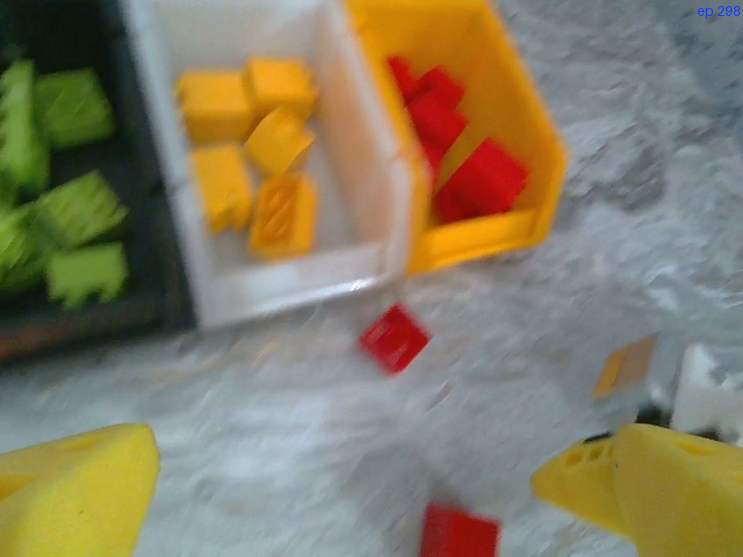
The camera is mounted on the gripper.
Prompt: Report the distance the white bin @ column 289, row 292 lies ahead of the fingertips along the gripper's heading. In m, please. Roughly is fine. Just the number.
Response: 0.15

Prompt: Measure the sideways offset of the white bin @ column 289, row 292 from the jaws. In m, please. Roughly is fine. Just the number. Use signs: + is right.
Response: -0.05

